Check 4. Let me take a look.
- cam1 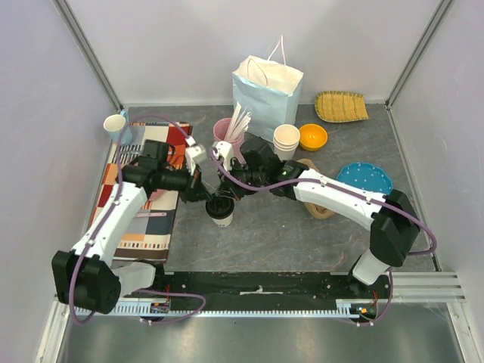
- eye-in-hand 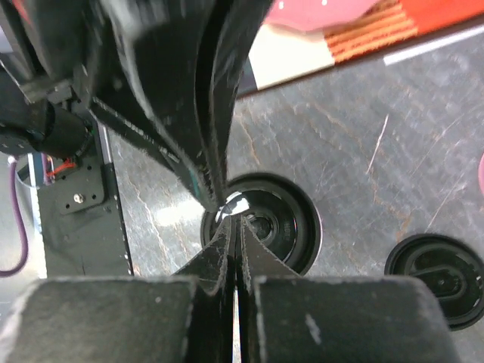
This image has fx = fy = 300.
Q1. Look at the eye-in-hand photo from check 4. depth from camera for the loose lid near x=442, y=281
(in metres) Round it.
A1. Around 0.27 m.

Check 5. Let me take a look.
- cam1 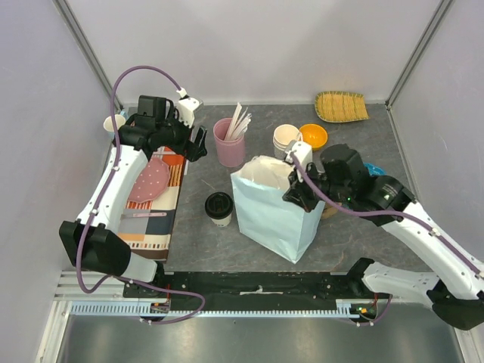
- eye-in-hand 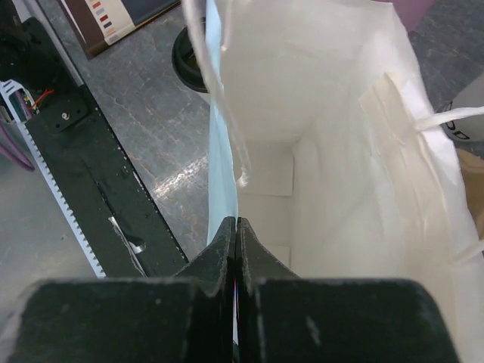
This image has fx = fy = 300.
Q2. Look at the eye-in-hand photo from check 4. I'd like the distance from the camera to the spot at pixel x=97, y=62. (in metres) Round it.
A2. Around 0.09 m.

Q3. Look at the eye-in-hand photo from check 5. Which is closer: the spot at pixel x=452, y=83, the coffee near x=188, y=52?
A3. The coffee near x=188, y=52.

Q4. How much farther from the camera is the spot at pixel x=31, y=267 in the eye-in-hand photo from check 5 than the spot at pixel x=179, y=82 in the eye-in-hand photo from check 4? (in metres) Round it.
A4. 0.36 m.

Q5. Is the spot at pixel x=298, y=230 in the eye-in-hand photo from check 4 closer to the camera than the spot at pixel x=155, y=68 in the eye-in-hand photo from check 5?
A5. Yes.

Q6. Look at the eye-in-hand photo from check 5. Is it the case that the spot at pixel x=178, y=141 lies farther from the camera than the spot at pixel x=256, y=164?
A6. Yes.

